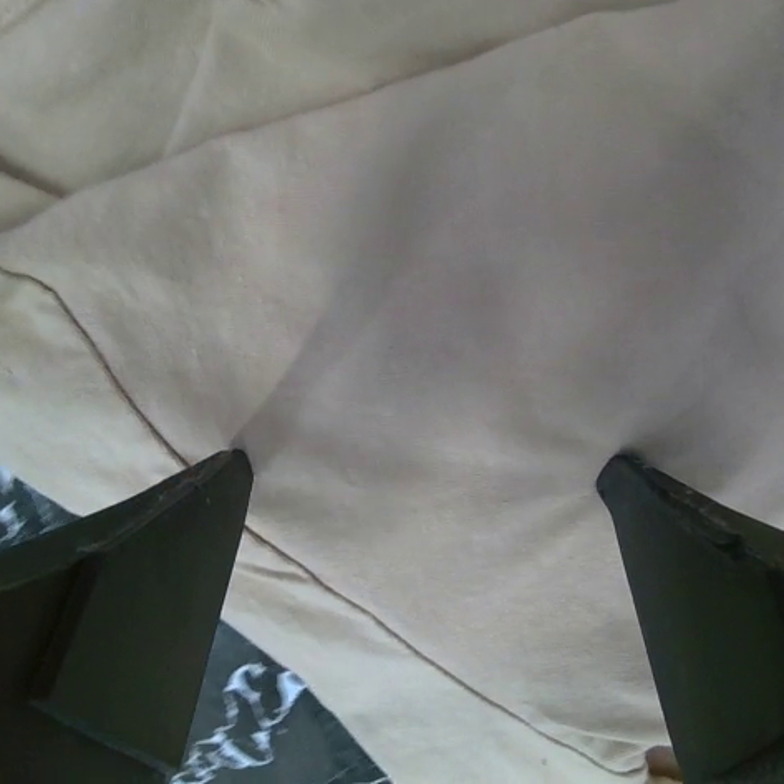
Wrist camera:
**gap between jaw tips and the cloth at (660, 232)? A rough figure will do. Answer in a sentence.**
Measured at the fingertips, my distance to the cloth at (660, 232) is 7 centimetres.

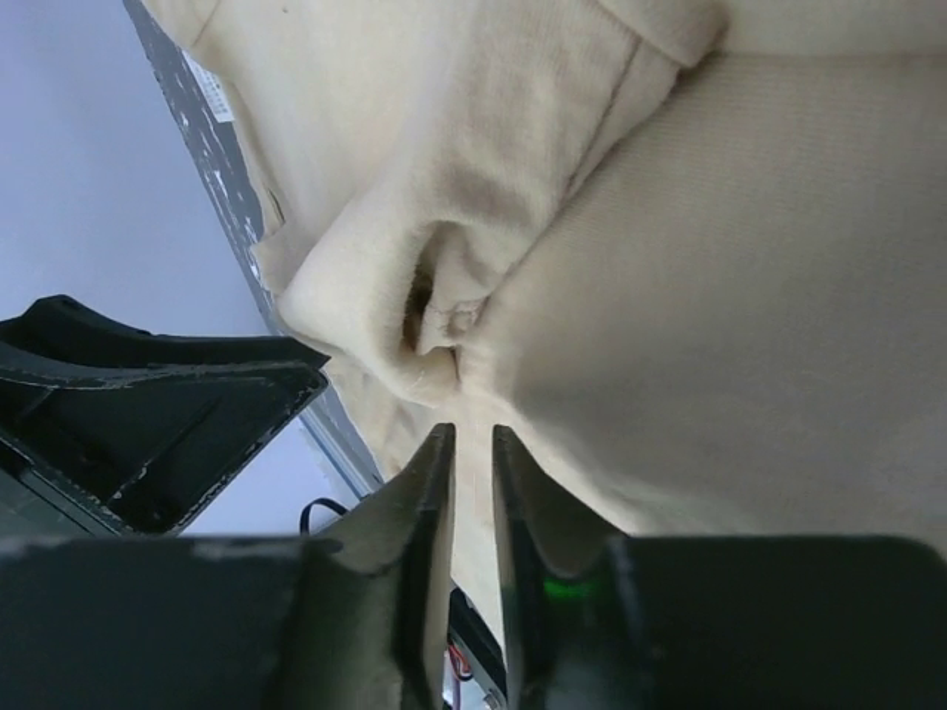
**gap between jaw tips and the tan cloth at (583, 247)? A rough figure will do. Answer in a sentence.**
Measured at the fingertips, my distance to the tan cloth is 6 centimetres.

